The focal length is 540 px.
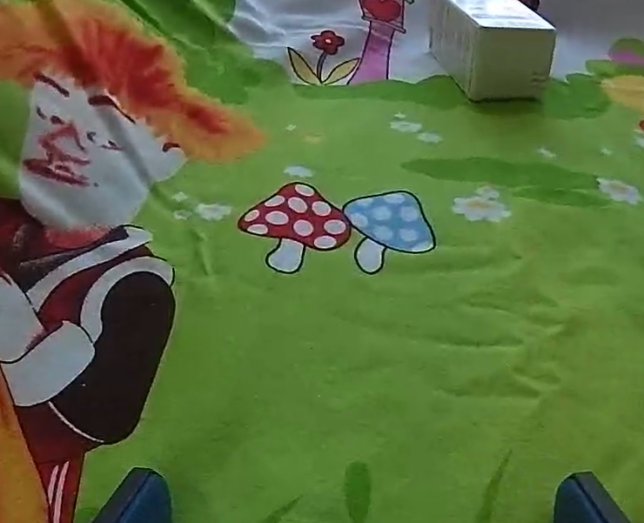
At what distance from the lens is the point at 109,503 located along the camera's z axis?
0.094 metres

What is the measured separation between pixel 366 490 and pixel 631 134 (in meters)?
0.211

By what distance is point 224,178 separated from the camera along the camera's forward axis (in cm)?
19.8

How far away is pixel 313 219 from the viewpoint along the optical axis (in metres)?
0.180

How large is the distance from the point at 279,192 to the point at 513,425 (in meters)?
0.113

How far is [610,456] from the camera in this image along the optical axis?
0.113 meters

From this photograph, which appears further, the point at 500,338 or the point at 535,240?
the point at 535,240

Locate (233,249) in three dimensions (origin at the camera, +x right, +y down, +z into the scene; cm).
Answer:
(-2.8, -0.4, 17.1)

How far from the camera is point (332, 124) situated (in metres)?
0.225

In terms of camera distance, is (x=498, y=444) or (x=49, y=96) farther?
(x=49, y=96)

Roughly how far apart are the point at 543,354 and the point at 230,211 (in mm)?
112

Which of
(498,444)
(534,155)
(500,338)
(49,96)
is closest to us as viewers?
(498,444)

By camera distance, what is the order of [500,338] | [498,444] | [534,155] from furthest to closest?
[534,155], [500,338], [498,444]

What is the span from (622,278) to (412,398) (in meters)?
0.085

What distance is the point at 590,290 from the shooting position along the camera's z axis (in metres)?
0.153

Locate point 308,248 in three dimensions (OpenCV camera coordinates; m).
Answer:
(-0.004, -0.004, 0.170)

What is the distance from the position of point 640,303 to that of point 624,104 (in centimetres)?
15.2

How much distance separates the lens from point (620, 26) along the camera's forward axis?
31.3 cm

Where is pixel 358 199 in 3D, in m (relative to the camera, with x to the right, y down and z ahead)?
(0.013, -0.022, 0.187)

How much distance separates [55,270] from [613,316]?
0.171 meters

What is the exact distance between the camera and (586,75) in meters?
0.269

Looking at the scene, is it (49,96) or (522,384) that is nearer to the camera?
(522,384)

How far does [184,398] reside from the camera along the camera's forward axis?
133 mm
